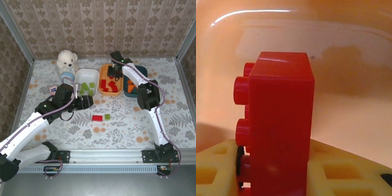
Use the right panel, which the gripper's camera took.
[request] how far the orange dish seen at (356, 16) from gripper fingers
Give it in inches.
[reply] 3.0 inches.
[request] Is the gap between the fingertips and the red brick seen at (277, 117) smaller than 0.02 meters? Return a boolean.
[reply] False
